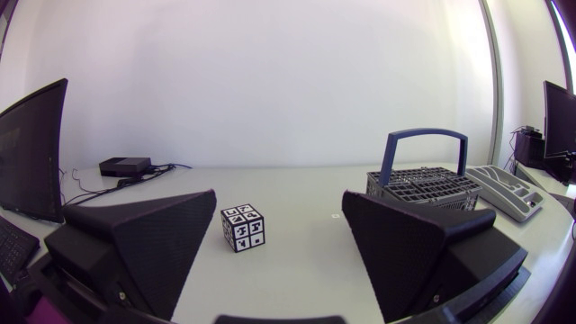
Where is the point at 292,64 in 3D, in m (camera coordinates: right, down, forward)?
(0.048, -0.317, 0.739)

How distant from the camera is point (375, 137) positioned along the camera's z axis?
81.1 centimetres

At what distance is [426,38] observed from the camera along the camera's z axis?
708 millimetres

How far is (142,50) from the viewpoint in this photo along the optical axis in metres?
0.691

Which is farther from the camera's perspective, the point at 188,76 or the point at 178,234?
the point at 188,76

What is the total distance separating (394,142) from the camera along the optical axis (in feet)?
0.920

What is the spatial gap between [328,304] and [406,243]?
0.235m

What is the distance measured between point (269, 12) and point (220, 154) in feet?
2.013

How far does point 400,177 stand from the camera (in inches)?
12.33

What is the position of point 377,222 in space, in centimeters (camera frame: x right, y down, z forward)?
(3.9, 3.0, 7.1)

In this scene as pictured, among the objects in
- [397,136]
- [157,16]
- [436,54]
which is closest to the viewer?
[397,136]

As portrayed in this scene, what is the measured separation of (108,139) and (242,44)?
0.811 metres

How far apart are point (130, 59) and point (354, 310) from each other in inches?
44.18

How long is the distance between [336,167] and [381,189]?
0.508 m

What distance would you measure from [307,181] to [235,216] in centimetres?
36.3

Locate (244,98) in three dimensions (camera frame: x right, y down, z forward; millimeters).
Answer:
(-135, -186, 762)

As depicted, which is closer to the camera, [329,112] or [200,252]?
[200,252]

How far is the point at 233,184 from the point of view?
25.08 inches

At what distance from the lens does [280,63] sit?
737 millimetres

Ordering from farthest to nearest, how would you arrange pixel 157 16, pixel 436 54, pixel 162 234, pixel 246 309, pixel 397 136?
pixel 436 54 → pixel 157 16 → pixel 397 136 → pixel 246 309 → pixel 162 234

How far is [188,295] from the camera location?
210 millimetres

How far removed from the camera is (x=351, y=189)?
58.3cm

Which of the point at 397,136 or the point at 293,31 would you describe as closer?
the point at 397,136
